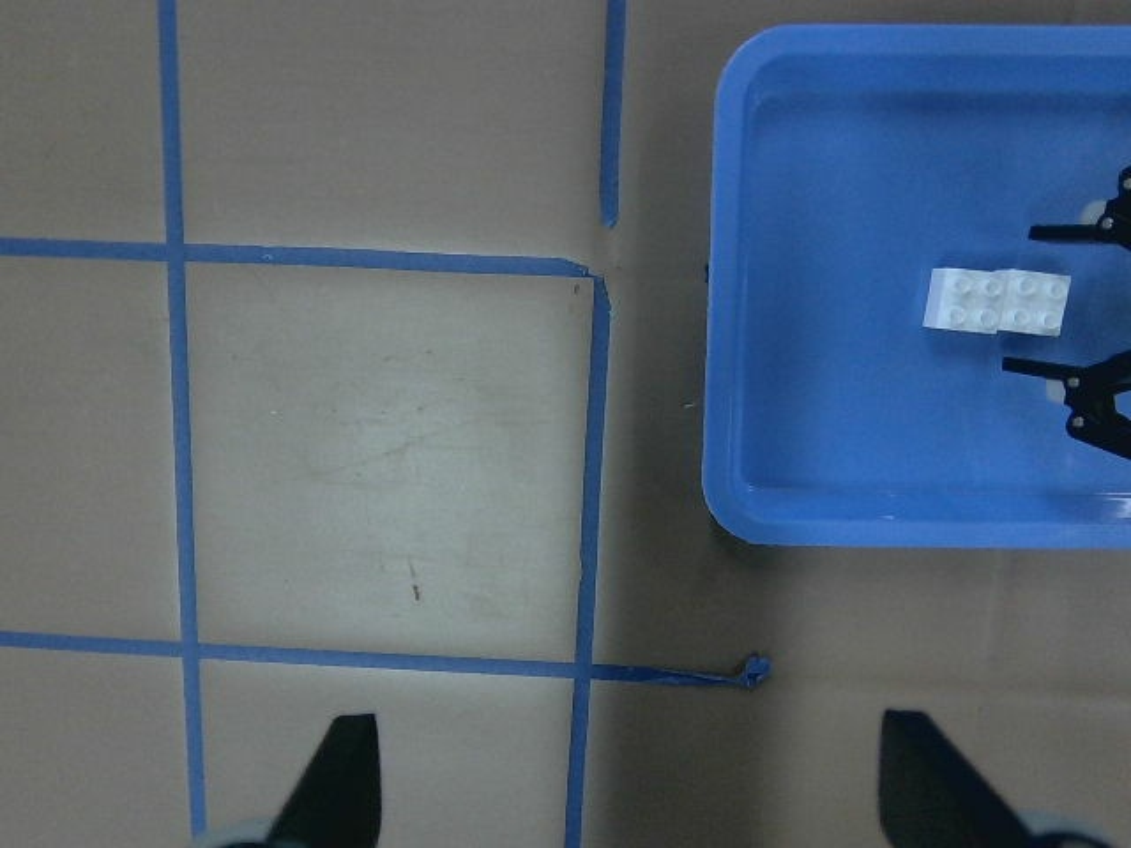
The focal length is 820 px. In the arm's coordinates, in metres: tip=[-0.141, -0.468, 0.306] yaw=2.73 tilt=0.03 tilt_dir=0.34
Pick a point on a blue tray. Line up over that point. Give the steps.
Blue tray: at (886, 154)
Going straight down, the gripper lands at: (608, 453)
Error right in the image ≈ 0.151 m
Error up in the image ≈ 0.162 m
Image right, in the arm's axes = (cos(yaw), sin(yaw)) = (cos(2.73), sin(2.73)) = (-0.916, 0.400)
Image up, in the arm's axes = (-sin(yaw), cos(yaw)) = (-0.400, -0.916)
Move = error right × image right + error up × image up = 0.151 × (-0.916, 0.400) + 0.162 × (-0.400, -0.916) = (-0.203, -0.088) m
New position = tip + move = (-0.141, -0.468) + (-0.203, -0.088) = (-0.344, -0.556) m
Length of the move = √((-0.203)² + (-0.088)²) = 0.221 m
Lined up before moving (within 0.02 m)? 0.221 ≥ 0.02, so no
